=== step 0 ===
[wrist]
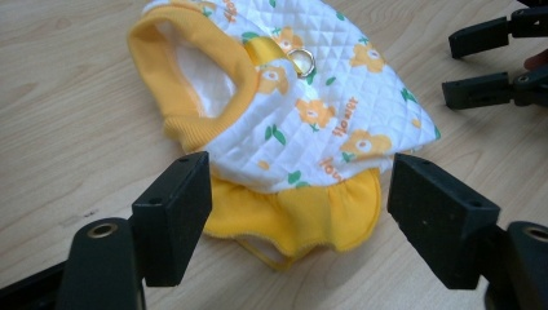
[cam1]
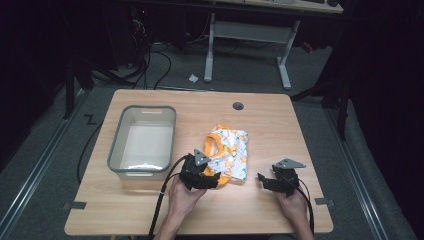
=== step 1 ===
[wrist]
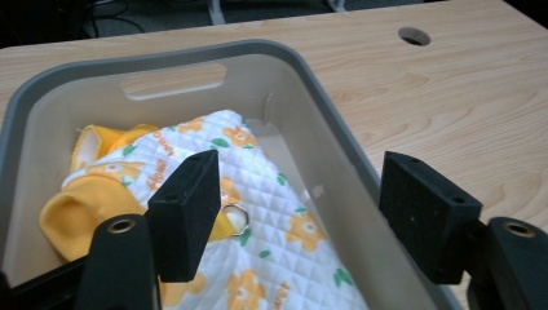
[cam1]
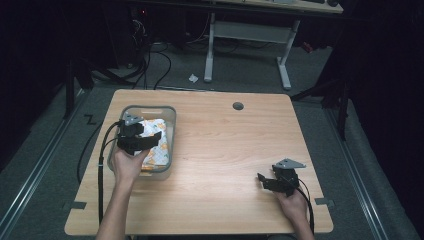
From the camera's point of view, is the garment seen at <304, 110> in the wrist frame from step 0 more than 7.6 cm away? Yep.
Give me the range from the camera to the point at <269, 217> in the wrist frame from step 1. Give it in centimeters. Depth: 20 cm.
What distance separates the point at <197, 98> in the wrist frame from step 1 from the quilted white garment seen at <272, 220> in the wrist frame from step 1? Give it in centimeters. Approximately 13 cm.
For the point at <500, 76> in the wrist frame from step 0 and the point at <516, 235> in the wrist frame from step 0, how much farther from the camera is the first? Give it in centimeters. 12 cm, approximately.
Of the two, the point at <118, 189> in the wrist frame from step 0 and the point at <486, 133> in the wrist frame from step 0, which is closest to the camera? The point at <118, 189> in the wrist frame from step 0 is closer.
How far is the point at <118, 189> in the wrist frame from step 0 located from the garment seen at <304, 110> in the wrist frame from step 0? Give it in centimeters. Roughly 12 cm in a straight line.
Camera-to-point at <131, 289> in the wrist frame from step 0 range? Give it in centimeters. About 5 cm.
